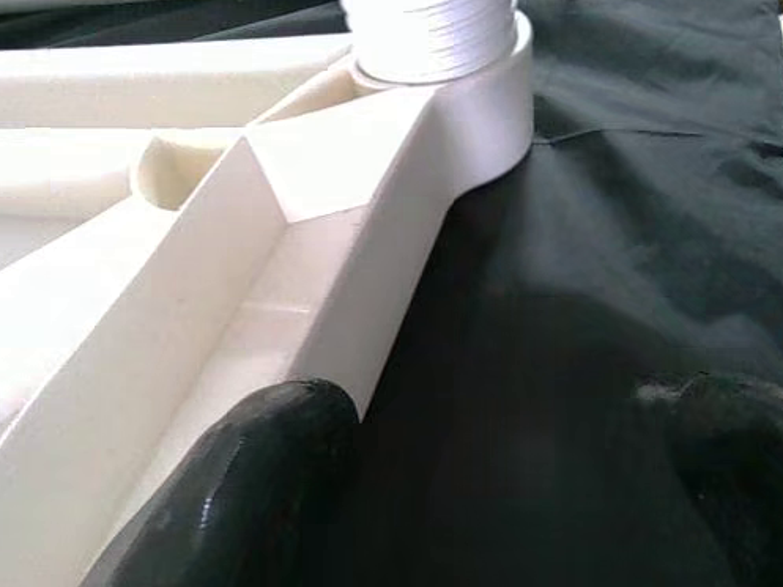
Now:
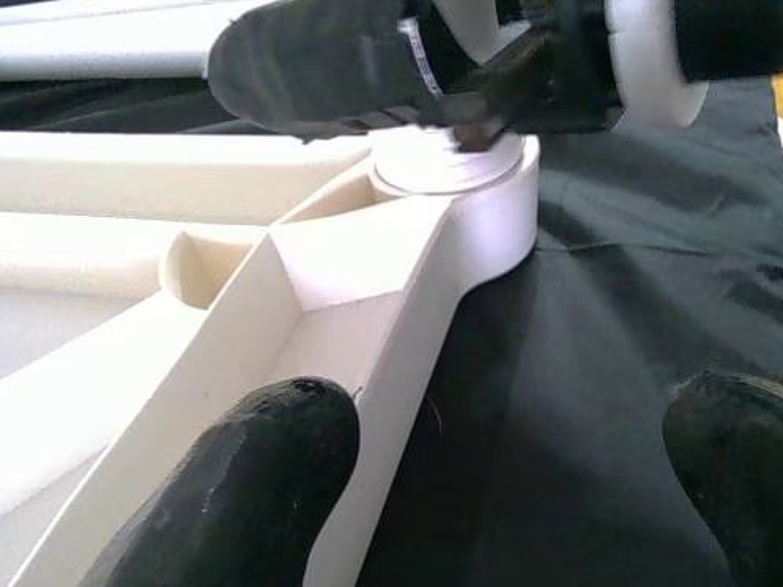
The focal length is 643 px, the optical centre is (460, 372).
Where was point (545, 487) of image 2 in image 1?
[528, 371]
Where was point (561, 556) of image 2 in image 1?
[543, 434]
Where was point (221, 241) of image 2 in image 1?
[196, 145]
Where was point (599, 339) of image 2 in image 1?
[585, 230]
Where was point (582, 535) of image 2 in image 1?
[564, 414]
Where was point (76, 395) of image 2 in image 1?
[59, 298]
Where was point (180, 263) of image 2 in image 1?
[154, 169]
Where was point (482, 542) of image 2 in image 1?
[465, 425]
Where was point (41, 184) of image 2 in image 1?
[23, 109]
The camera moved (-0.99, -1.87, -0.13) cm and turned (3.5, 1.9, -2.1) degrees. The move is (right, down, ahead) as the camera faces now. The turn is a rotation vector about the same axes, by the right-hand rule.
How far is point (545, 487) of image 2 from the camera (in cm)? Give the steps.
In image 1: (528, 371)
Lens distortion: small
Without the rotation = (528, 371) rotated by (-3.5, -1.9, 2.1) degrees = (506, 412)
Parallax in y = 412 - 487 = -75 px
Pixels from centre = 412 - 372 = 40 px
Depth = (focal length * move down - pixels from centre * move ahead) / parallax = (643 * (-1.87) - 40 * (-0.13)) / (-75) = (-1202.41 - (-5.2)) / (-75) = -1197.21 / (-75) = 16.0 cm
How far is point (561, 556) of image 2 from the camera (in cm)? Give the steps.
In image 1: (543, 434)
Lens distortion: small
Without the rotation = (543, 434) rotated by (-3.5, -1.9, 2.1) degrees = (519, 476)
Parallax in y = 476 - 556 = -80 px
Pixels from centre = 476 - 372 = 104 px
Depth = (focal length * move down - pixels from centre * move ahead) / parallax = (643 * (-1.87) - 104 * (-0.13)) / (-80) = (-1202.41 - (-13.52)) / (-80) = -1188.89 / (-80) = 14.9 cm
